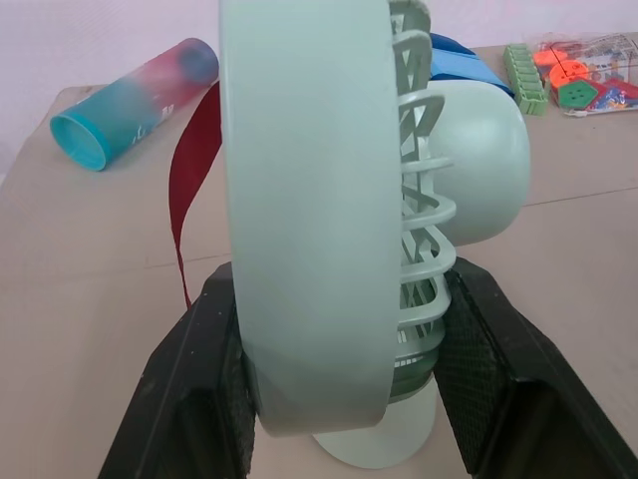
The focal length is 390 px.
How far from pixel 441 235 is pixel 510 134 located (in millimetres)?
44

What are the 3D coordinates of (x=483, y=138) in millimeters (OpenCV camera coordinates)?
(41, -25, 98)

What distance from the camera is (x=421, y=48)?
2.74 inches

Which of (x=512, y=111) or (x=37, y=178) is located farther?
(x=37, y=178)

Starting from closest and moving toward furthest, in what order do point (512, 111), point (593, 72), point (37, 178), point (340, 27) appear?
point (340, 27) → point (512, 111) → point (37, 178) → point (593, 72)

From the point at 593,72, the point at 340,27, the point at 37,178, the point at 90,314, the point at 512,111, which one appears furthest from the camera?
the point at 593,72

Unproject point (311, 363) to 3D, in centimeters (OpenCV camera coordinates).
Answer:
(-0.1, 2.0, 6.2)

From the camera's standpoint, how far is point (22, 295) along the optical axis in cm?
29.6

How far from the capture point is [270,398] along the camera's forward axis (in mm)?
67

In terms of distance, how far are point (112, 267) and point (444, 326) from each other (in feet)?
1.00

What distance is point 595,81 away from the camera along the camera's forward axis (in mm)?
484

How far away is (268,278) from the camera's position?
5.9cm

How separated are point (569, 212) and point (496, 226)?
0.29 metres

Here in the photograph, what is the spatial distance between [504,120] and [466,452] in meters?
0.08

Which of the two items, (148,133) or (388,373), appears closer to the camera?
(388,373)

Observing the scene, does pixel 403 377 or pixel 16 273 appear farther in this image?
pixel 16 273

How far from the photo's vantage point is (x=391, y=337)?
2.40 inches

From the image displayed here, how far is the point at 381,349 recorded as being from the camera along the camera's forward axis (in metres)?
0.06

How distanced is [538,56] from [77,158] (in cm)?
59.7

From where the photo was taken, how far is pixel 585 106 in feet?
1.55

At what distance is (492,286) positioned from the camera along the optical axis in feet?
0.23

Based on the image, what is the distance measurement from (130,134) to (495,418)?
430 mm

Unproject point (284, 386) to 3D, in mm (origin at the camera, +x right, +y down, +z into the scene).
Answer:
(-6, 24, 65)
